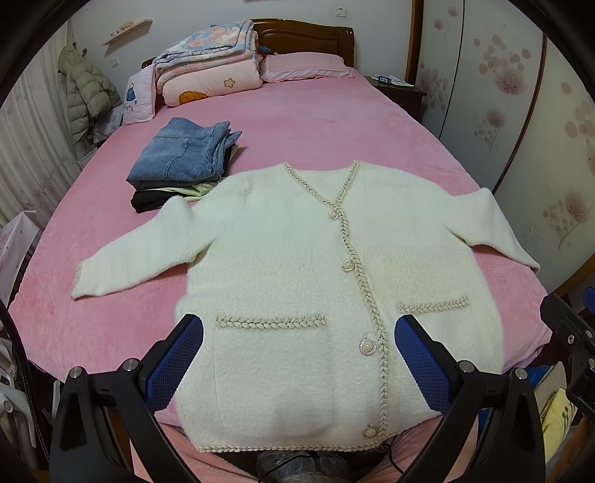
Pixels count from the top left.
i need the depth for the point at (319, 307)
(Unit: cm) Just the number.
30.4

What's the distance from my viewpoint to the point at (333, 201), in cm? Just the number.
44.6

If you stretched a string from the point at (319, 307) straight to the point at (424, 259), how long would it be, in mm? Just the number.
202

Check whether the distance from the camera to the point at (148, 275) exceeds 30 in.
No.

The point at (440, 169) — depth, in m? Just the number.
0.533

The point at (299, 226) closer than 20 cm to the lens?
No.

